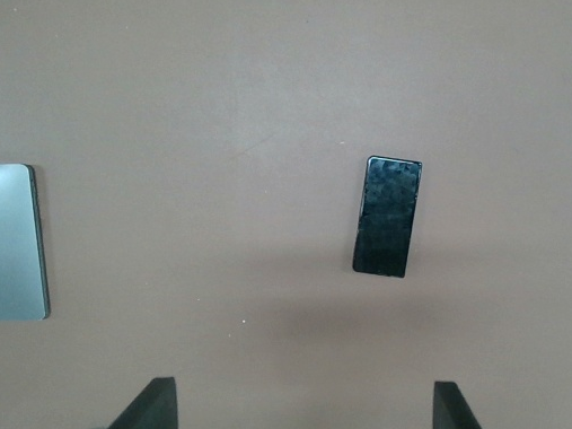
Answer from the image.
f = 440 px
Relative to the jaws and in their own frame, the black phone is 0.09 metres to the right, 0.07 metres up and 0.43 metres forward.
